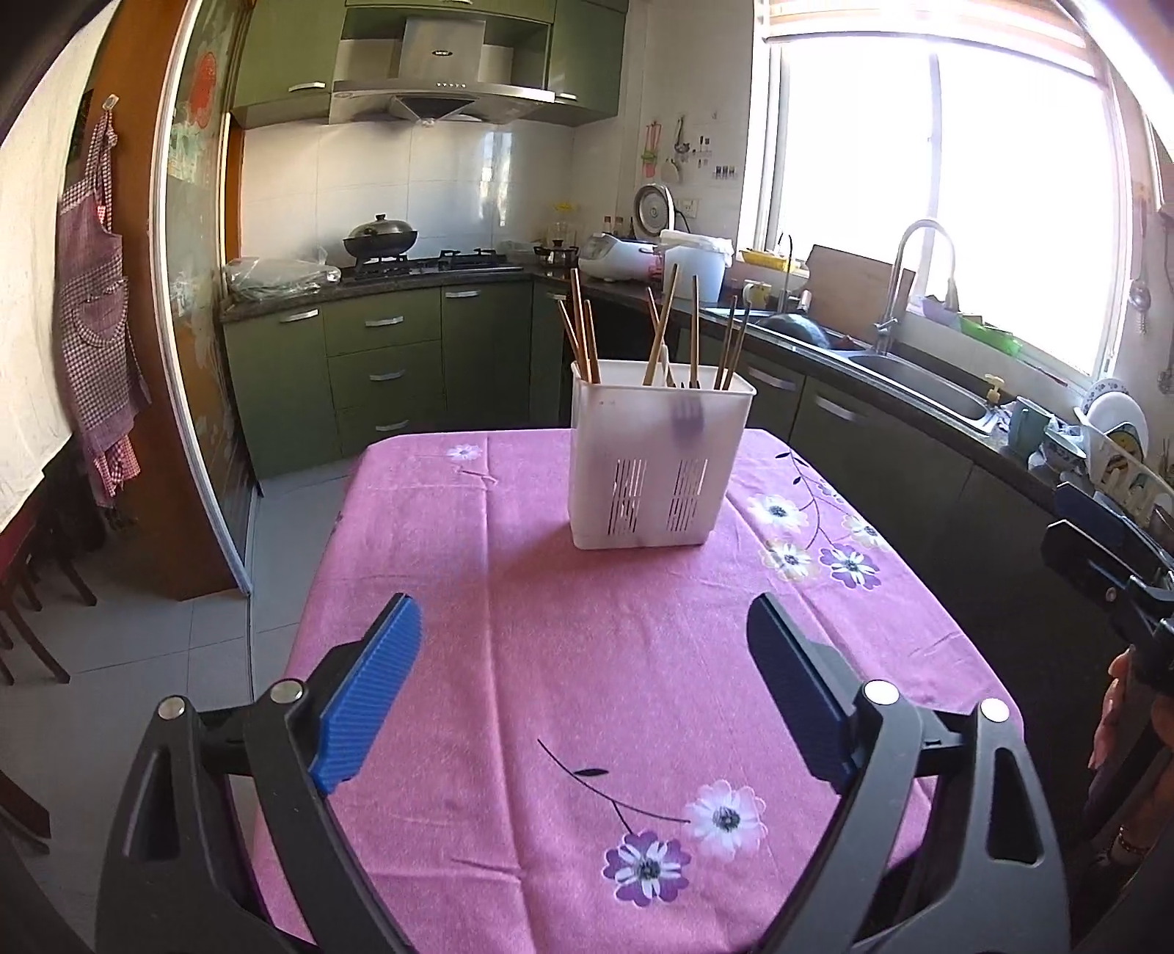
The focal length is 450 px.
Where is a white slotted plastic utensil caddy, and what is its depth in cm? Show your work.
Pixel: (654, 452)
Endpoints: (570, 453), (734, 458)
Size in the image = √((734 − 570)² + (458 − 453)²) = 164 px
Physical size ≈ 13.9 cm
Distance from the camera = focal length × physical size ÷ size in the image = 450 × 13.9 ÷ 164 = 38.1 cm
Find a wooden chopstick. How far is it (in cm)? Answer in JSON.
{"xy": [654, 356], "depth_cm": 36.0}
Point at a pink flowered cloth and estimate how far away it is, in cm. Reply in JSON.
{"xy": [585, 770], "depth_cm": 23.0}
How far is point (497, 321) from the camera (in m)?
1.79
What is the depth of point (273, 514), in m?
1.49
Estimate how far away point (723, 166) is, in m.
1.42
